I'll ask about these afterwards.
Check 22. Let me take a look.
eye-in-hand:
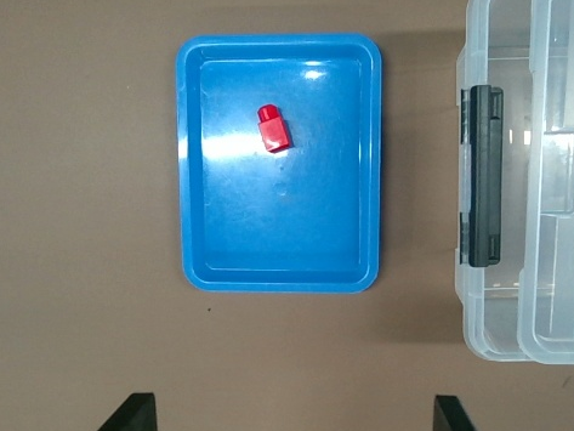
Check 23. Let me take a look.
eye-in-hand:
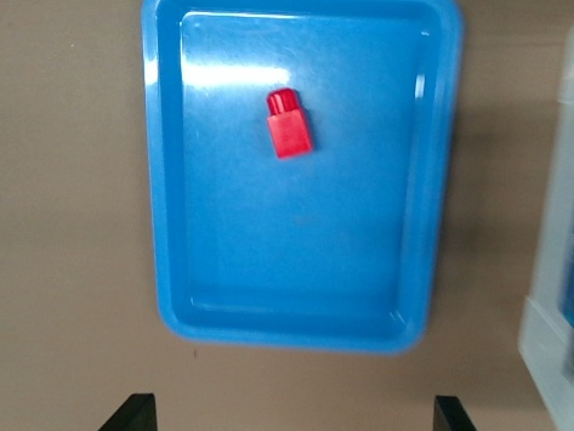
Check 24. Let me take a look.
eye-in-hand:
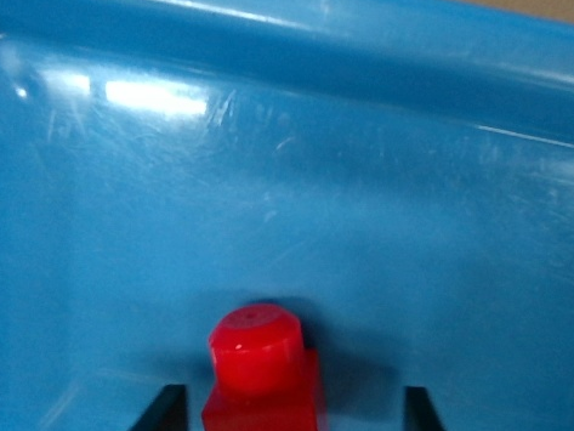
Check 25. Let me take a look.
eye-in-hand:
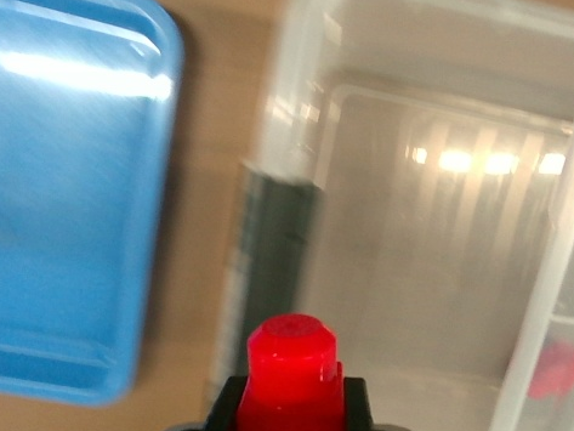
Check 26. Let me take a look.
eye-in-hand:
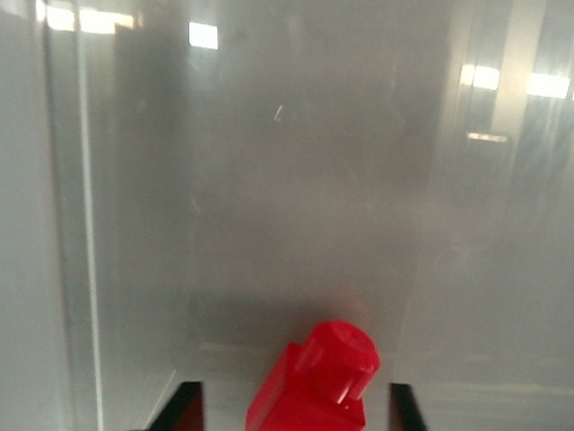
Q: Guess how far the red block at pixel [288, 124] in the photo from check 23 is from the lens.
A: approx. 0.41 m
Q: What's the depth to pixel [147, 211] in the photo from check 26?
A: approx. 0.17 m
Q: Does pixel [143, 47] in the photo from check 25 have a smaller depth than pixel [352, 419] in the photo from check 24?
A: no
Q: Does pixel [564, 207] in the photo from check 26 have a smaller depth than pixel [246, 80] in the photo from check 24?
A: no
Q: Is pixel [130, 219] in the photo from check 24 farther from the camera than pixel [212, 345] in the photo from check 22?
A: no
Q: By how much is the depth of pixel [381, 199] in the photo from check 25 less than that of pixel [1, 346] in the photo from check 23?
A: 0.14 m
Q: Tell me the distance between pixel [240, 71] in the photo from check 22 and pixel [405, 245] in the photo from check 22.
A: approx. 0.32 m
